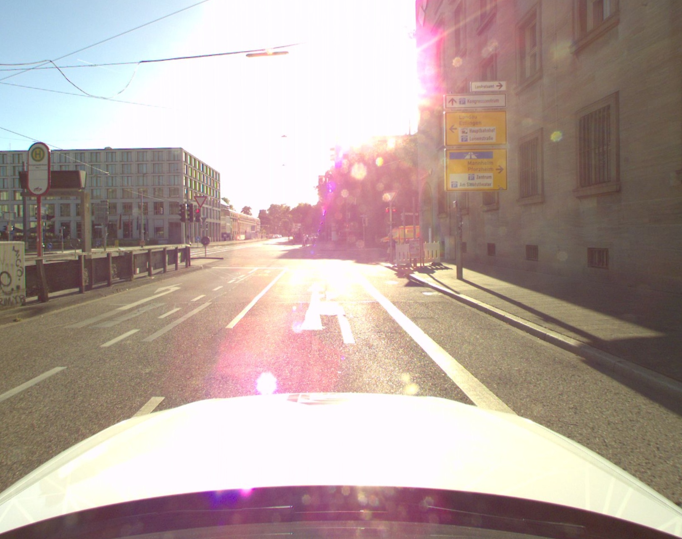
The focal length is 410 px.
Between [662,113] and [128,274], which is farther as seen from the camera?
[128,274]

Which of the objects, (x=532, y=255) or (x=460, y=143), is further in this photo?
(x=532, y=255)

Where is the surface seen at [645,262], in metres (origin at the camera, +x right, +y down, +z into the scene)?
(6.88, -0.19, 9.79)

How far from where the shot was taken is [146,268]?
46.8ft

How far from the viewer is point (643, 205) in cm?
970

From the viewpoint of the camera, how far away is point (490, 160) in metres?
13.3

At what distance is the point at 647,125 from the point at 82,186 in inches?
548

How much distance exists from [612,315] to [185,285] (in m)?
10.8

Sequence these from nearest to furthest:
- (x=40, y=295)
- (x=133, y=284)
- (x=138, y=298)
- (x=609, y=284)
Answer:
1. (x=40, y=295)
2. (x=138, y=298)
3. (x=609, y=284)
4. (x=133, y=284)

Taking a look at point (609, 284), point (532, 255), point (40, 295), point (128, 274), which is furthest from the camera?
point (532, 255)

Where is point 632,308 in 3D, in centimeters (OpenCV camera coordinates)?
(517, 66, 774)

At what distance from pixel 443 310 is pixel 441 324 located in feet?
4.80

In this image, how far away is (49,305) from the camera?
8232mm

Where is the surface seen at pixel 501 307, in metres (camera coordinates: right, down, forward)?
(3.14, 0.72, 8.43)

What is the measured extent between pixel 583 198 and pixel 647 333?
678 cm

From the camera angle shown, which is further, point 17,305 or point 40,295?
point 40,295

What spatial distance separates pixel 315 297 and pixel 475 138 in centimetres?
757

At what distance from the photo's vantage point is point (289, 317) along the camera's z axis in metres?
7.83

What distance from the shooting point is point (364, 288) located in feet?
40.5

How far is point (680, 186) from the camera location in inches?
344

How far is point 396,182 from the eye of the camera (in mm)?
58768

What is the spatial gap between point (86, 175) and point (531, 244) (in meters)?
14.6

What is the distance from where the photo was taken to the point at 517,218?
15617mm
